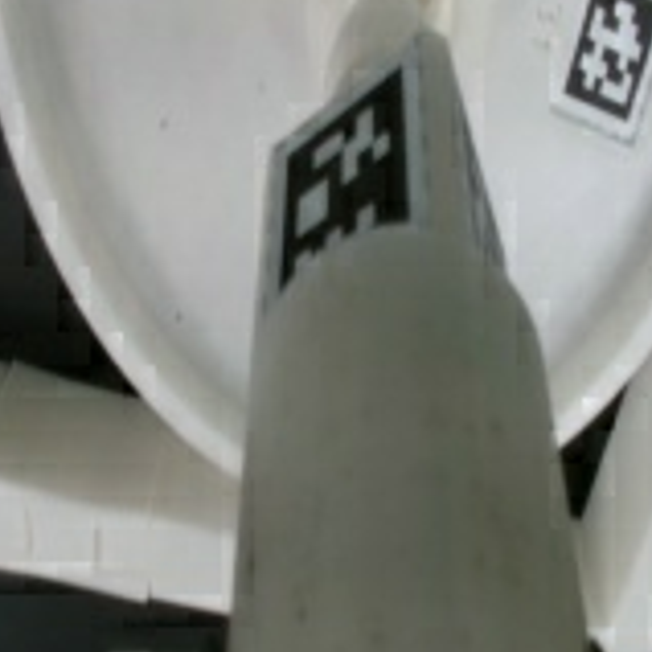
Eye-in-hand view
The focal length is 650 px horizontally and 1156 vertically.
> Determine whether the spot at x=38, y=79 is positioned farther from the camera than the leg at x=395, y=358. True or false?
True.
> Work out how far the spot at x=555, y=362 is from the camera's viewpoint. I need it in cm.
20 cm.
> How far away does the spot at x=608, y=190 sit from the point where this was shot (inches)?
7 in.
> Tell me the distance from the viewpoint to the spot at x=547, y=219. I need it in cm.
19 cm.
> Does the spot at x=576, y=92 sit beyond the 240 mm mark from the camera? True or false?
False.
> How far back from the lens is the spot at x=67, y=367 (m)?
0.21 m.
